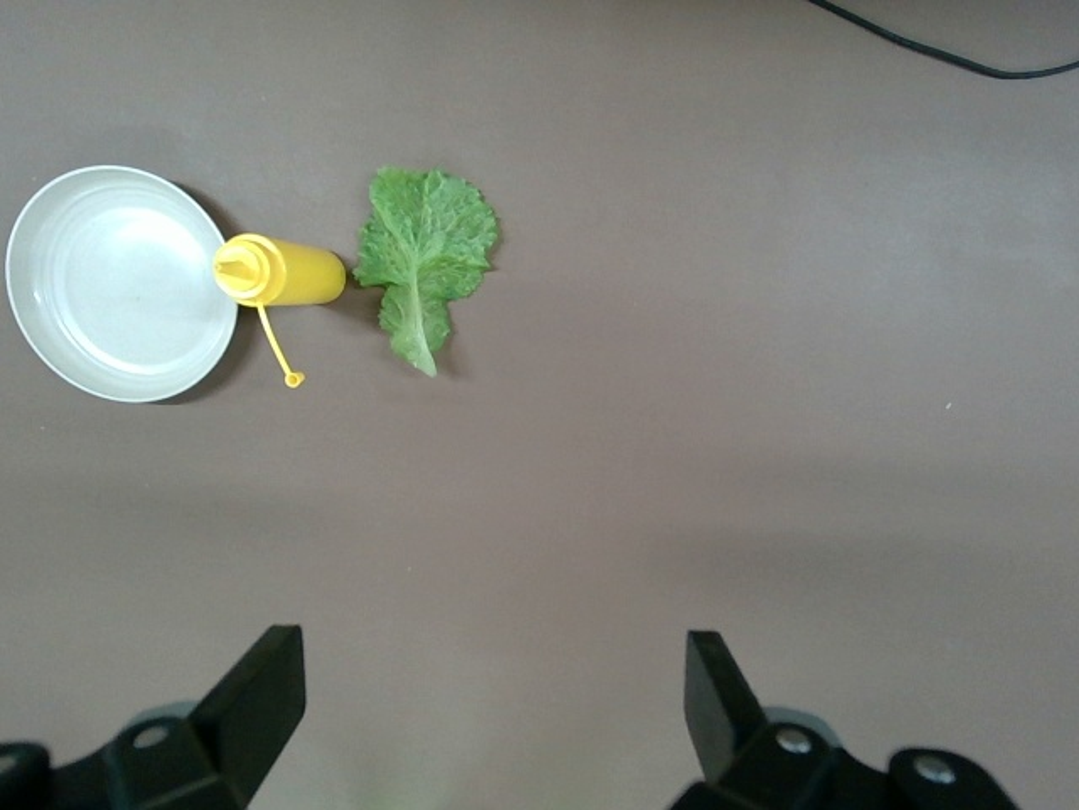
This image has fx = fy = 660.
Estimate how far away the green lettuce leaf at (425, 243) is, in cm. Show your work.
Actual size ≈ 15.9 cm
Edges: (398, 355), (443, 172)
Size in pixels = √((443 - 398)² + (355 - 172)²) = 188 px
Depth = focal length · actual size / size in pixels = 660 · 15.9 / 188 = 55.8 cm
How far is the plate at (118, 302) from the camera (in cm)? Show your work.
Actual size ≈ 19.8 cm
Edges: (95, 167), (143, 400)
Size in pixels = √((143 - 95)² + (400 - 167)²) = 238 px
Depth = focal length · actual size / size in pixels = 660 · 19.8 / 238 = 54.9 cm
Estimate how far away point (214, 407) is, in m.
0.59
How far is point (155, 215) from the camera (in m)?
0.56
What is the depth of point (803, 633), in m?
0.62
